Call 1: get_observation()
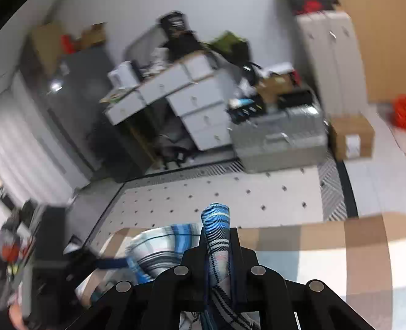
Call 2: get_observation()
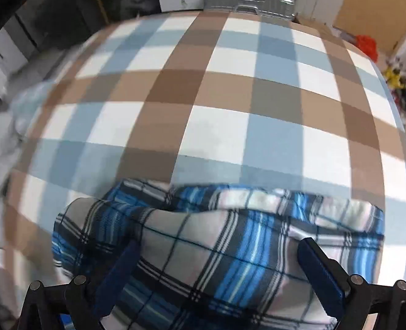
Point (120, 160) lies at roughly 0.6 ft from the camera.
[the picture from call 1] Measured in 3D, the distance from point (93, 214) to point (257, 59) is 6.7 ft.
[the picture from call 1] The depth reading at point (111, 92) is 4.7 ft.
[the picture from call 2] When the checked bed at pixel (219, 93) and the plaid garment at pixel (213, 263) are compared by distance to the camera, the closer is the plaid garment.
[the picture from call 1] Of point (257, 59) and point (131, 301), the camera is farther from point (257, 59).
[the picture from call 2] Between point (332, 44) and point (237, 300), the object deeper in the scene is point (332, 44).
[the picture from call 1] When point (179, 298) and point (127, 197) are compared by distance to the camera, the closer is point (179, 298).
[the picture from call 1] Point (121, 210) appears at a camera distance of 4.8 ft.
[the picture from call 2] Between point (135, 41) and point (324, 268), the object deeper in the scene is point (135, 41).
